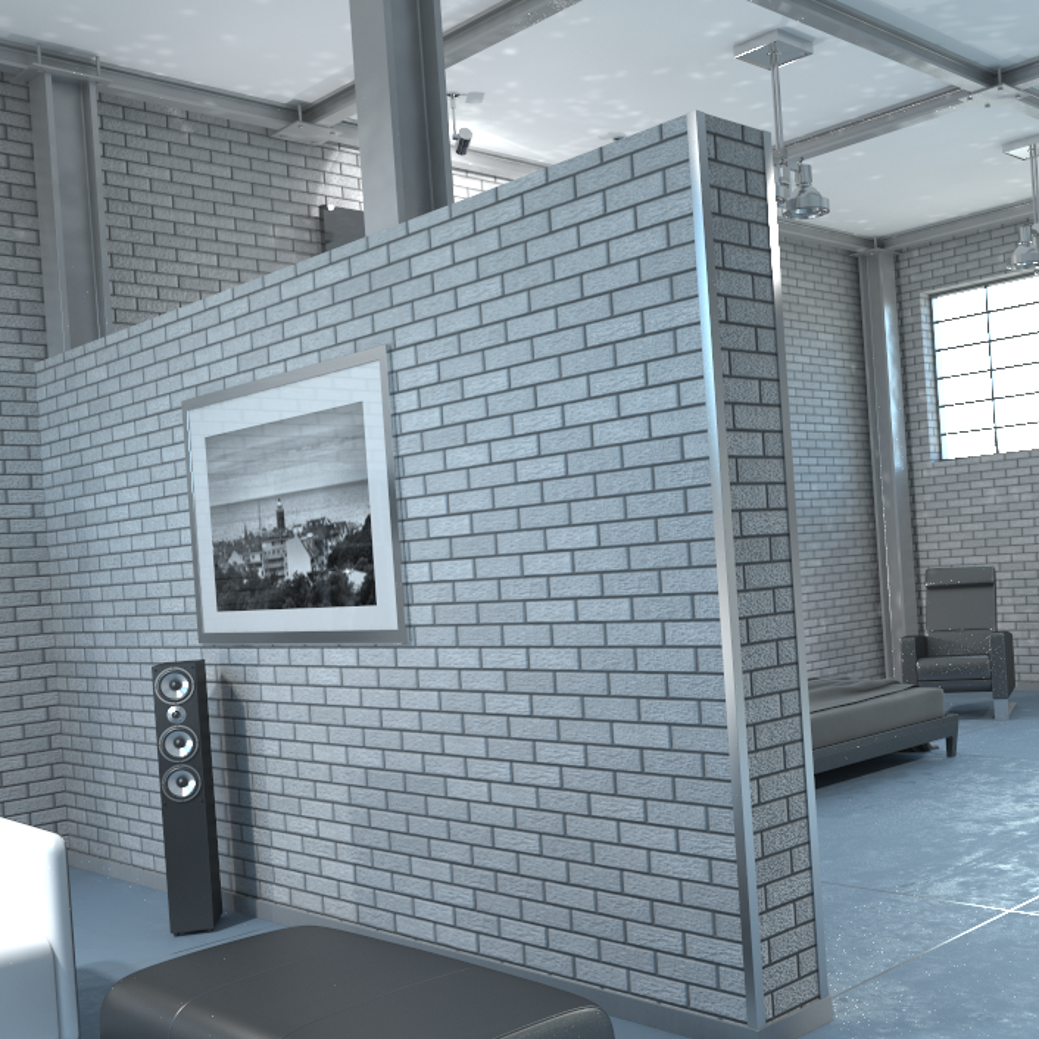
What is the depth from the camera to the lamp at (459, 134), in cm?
736.9
